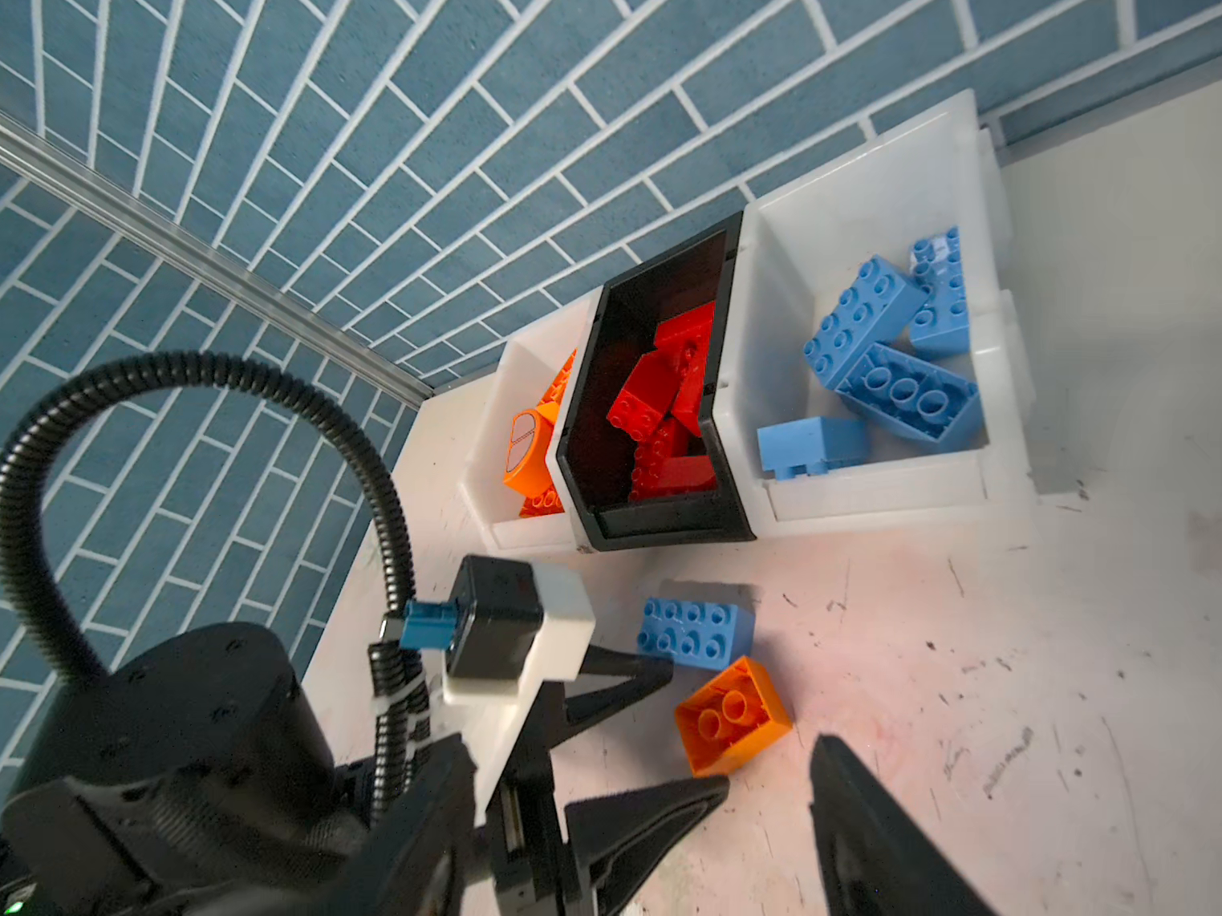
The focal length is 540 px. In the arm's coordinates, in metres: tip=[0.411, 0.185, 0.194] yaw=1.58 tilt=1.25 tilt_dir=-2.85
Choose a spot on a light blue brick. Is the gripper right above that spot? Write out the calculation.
Light blue brick: at (878, 306)
Where the gripper would land: (945, 854)
Error right in the image ≈ 0.054 m, after correcting for the viewing angle (in raw pixels, the point is left of the landing spot)
Error up in the image ≈ 0.218 m
Image right, in the arm's axes = (cos(yaw), sin(yaw)) = (cos(1.58), sin(1.58)) = (-0.009, 1.000)
Image up, in the arm's axes = (-sin(yaw), cos(yaw)) = (-1.000, -0.009)
Move = error right · image right + error up · image up = 0.054 · (-0.009, 1.000) + 0.218 · (-1.000, -0.009) = (-0.218, 0.052) m
New position = tip + move = (0.411, 0.185) + (-0.218, 0.052) = (0.193, 0.237) m
Distance to move = √((-0.218)² + 0.052²) = 0.224 m
Lined up (within 0.02 m)? 0.224 ≥ 0.02, so no
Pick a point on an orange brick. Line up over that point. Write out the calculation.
Orange brick: at (734, 717)
Where the gripper would land: (945, 854)
Error right in the image ≈ -0.072 m
Error up in the image ≈ 0.053 m
Image right, in the arm's axes = (cos(yaw), sin(yaw)) = (cos(1.58), sin(1.58)) = (-0.009, 1.000)
Image up, in the arm's axes = (-sin(yaw), cos(yaw)) = (-1.000, -0.009)
Move = error right · image right + error up · image up = -0.072 · (-0.009, 1.000) + 0.053 · (-1.000, -0.009) = (-0.052, -0.072) m
New position = tip + move = (0.411, 0.185) + (-0.052, -0.072) = (0.359, 0.113) m
Distance to move = √((-0.052)² + (-0.072)²) = 0.089 m
Already lined up (within 0.02 m)? 0.089 ≥ 0.02, so no
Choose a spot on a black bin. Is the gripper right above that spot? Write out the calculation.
Black bin: at (686, 276)
Where the gripper would land: (945, 854)
Error right in the image ≈ -0.045 m
Error up in the image ≈ 0.307 m
Image right, in the arm's axes = (cos(yaw), sin(yaw)) = (cos(1.58), sin(1.58)) = (-0.009, 1.000)
Image up, in the arm's axes = (-sin(yaw), cos(yaw)) = (-1.000, -0.009)
Move = error right · image right + error up · image up = -0.045 · (-0.009, 1.000) + 0.307 · (-1.000, -0.009) = (-0.307, -0.048) m
New position = tip + move = (0.411, 0.185) + (-0.307, -0.048) = (0.104, 0.137) m
Distance to move = √((-0.307)² + (-0.048)²) = 0.311 m
Lined up (within 0.02 m)? 0.311 ≥ 0.02, so no
